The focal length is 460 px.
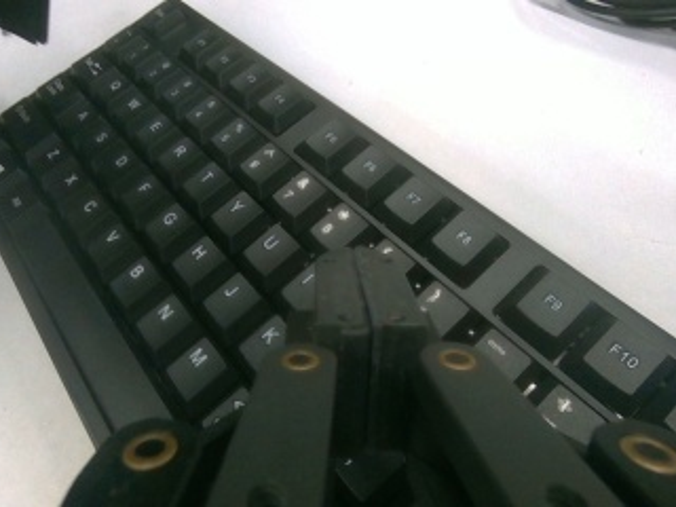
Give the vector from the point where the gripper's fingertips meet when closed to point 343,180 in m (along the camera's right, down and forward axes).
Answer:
(-0.001, -0.030, 0.036)

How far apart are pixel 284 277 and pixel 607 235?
10.4 cm

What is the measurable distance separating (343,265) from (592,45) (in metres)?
0.17

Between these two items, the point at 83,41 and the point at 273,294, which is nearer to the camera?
the point at 273,294

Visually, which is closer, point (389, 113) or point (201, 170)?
point (201, 170)

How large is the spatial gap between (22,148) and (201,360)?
0.432 feet

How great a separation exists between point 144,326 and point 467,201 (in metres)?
0.10

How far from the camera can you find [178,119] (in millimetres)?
176

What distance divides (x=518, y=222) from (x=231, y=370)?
0.10m

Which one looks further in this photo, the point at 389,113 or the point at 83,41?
the point at 83,41

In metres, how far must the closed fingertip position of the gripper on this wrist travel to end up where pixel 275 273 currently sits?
0.03

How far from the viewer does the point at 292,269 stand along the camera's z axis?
135mm

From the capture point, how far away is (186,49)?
0.634 feet

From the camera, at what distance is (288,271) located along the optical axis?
13.4cm

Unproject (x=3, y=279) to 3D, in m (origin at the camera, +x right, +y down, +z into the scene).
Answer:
(-0.133, 0.010, 0.173)

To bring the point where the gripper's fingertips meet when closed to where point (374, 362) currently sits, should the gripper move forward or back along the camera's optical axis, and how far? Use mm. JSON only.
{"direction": "back", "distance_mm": 37}

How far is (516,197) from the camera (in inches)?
6.39

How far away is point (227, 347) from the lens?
129 mm

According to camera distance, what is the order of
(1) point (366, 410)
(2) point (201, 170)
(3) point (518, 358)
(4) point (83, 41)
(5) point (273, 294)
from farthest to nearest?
1. (4) point (83, 41)
2. (2) point (201, 170)
3. (5) point (273, 294)
4. (3) point (518, 358)
5. (1) point (366, 410)

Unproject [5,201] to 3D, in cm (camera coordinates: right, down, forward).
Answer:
(-12.9, -2.0, 16.9)

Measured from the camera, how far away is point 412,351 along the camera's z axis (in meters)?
0.08

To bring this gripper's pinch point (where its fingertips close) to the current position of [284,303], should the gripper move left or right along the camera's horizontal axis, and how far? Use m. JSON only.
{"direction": "left", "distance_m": 0.018}

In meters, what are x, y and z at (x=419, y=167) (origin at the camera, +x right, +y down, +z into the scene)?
(0.026, -0.027, 0.147)

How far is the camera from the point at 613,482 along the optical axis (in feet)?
0.18

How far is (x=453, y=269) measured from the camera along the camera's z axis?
0.13 m

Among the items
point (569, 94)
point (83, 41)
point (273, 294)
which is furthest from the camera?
point (83, 41)
